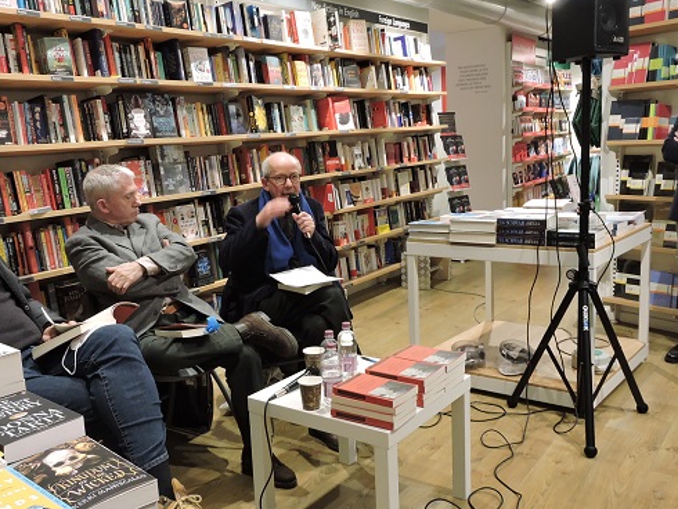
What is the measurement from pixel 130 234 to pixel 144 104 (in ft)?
4.10

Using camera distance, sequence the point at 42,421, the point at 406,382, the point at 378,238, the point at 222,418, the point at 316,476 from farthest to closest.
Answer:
the point at 378,238, the point at 222,418, the point at 316,476, the point at 406,382, the point at 42,421

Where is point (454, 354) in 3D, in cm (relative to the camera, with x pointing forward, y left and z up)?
(230, -41, -36)

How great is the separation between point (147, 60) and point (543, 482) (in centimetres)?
295

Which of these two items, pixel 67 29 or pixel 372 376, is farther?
pixel 67 29

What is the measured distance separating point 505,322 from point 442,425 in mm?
1224

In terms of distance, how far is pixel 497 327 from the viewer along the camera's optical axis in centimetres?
394

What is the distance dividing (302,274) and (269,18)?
2289 millimetres

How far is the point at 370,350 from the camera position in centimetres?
403

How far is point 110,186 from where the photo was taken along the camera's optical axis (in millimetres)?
2551

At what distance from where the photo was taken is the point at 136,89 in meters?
3.63

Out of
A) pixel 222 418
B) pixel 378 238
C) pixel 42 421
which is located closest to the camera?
pixel 42 421

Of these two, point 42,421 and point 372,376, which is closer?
point 42,421

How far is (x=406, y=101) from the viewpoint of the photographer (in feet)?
20.0

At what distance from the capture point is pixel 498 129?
8.35m

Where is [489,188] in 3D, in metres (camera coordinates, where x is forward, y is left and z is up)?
(8.45, -1.97, 0.86)

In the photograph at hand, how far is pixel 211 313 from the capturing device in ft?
8.45

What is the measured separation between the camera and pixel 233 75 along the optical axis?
13.5 feet

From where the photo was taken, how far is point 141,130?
3543 mm

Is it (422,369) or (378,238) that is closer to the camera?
(422,369)

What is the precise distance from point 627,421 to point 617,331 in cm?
135

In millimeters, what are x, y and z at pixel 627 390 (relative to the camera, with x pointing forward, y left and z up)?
(3328, -1477, -700)

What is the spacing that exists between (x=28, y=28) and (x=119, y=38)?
1.77 feet
